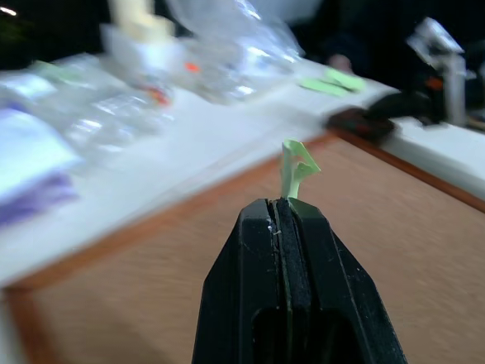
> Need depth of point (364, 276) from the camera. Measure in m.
The depth is 0.065m.
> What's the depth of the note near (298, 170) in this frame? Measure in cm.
Close to 11.6cm.
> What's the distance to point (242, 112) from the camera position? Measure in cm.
Estimated at 48.2cm.
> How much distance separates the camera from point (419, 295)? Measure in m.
Looks like 0.243m.
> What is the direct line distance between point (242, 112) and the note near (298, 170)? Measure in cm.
About 38.0cm, straight-line.
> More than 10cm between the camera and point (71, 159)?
Yes
